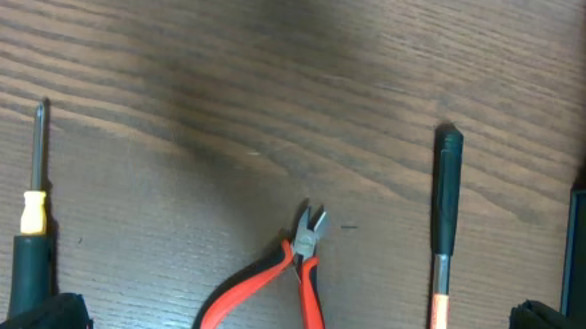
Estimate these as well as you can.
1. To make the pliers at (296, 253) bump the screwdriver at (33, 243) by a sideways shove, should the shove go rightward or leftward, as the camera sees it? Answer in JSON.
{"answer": "leftward"}
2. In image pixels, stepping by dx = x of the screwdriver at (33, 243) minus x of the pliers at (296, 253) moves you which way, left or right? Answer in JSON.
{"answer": "left"}
